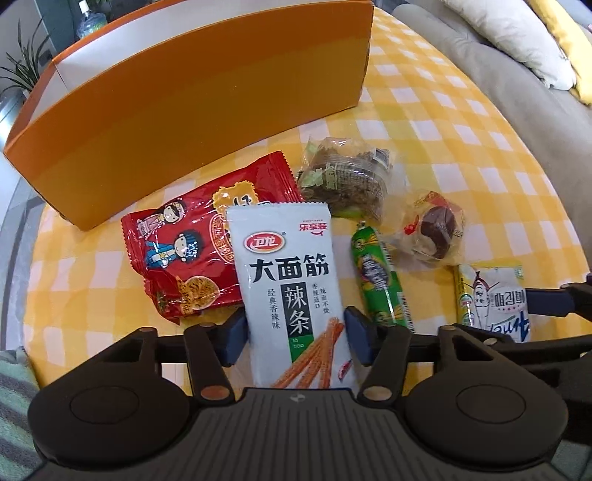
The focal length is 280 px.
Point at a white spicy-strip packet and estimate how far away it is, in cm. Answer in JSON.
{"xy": [288, 281], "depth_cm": 13.5}
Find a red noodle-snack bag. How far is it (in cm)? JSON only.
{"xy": [178, 251], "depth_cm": 15.1}
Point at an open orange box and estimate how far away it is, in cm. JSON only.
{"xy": [185, 111], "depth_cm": 16.1}
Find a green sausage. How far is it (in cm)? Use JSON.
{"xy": [381, 281], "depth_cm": 15.0}
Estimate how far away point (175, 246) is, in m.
0.15
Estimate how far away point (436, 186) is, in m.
0.20
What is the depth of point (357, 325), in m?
0.12
